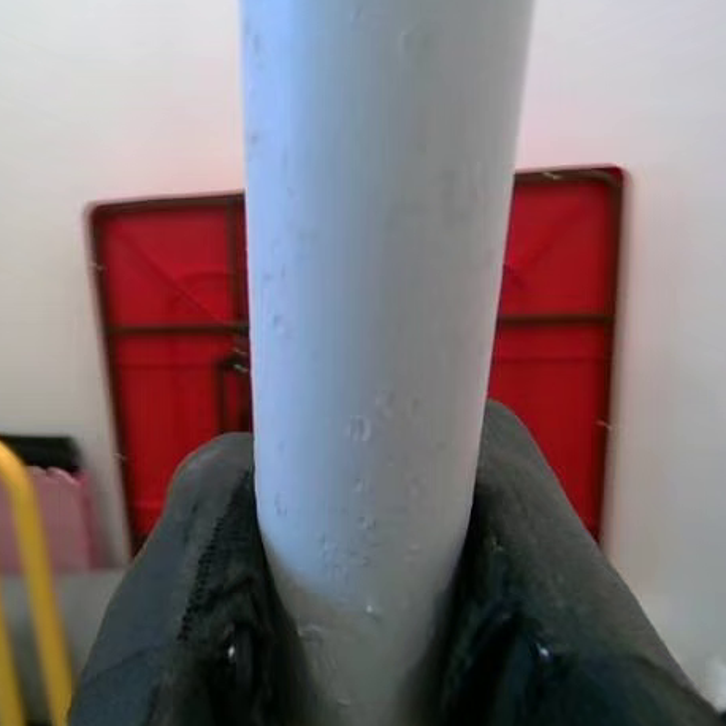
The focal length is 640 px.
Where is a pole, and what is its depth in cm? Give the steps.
Pixel: (381, 91)
Endpoints: (252, 364), (487, 364)
Size in pixels = 487 - 252 = 235 px
Real size ≈ 2.3 cm
Depth = focal length × real size / size in pixels = 640 × 2.3 / 235 = 6.3 cm
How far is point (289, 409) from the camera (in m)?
0.061
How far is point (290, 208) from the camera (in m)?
0.061
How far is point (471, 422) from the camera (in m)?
0.062
